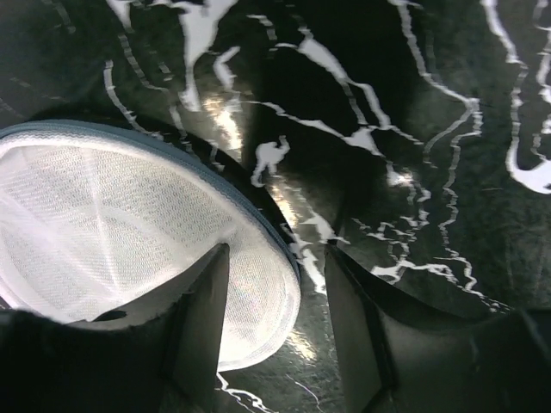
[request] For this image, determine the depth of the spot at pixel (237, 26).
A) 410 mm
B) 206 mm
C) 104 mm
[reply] C
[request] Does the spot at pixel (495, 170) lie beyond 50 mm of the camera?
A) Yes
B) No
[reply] A
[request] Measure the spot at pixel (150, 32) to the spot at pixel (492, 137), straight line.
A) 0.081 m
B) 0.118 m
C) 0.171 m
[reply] B
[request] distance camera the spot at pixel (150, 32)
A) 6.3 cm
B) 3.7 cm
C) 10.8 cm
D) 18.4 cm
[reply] C
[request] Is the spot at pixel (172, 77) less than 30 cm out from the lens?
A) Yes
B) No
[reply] A
